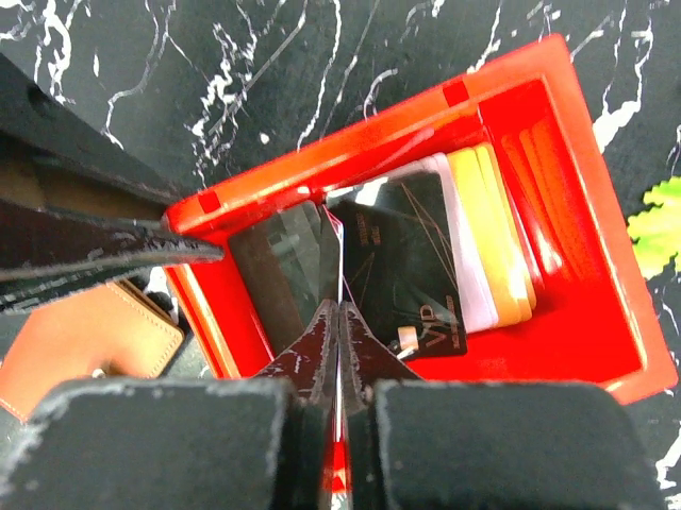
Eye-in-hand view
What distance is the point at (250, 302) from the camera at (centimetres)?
The point at (250, 302) lies at roughly 21.9 cm from the camera.
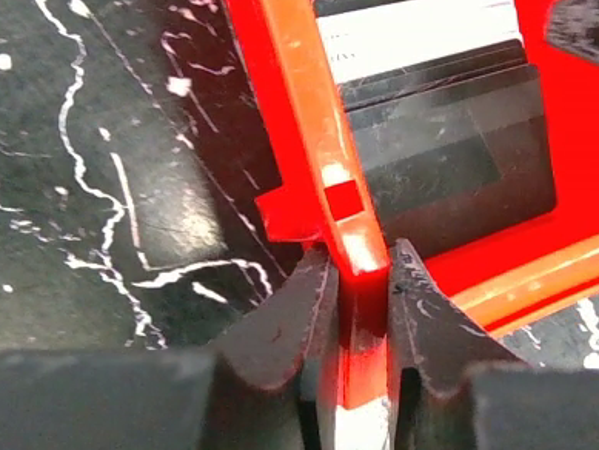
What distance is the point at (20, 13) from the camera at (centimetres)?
The point at (20, 13) lies at roughly 17.8 cm from the camera.
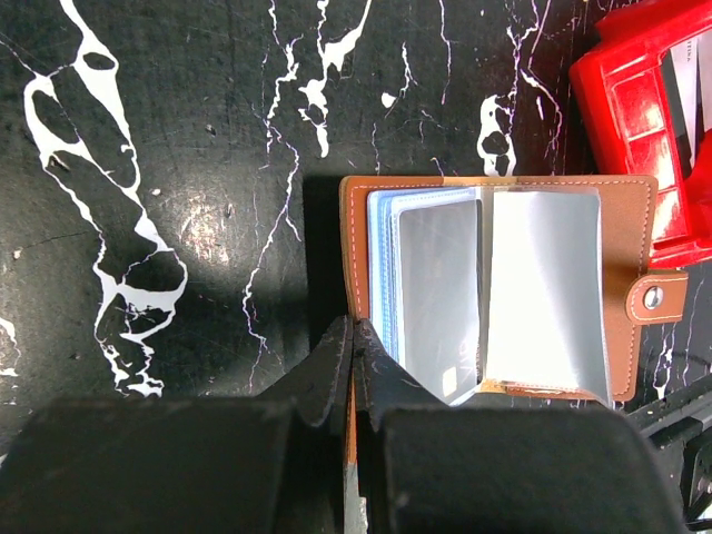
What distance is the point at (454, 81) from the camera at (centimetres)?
The point at (454, 81) lies at roughly 18.3 cm from the camera.
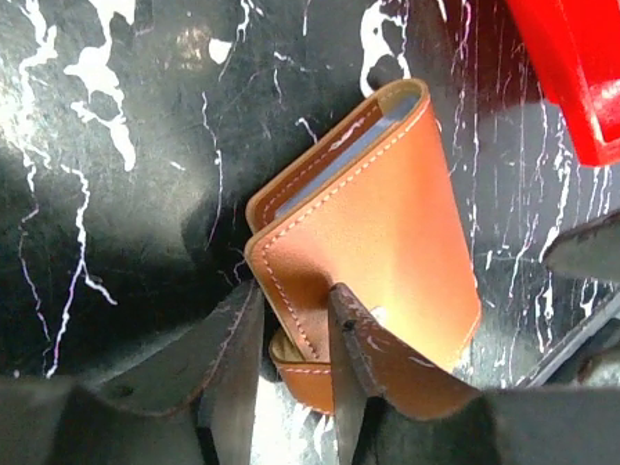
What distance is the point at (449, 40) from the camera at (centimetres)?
The point at (449, 40) lies at roughly 18.9 cm from the camera.
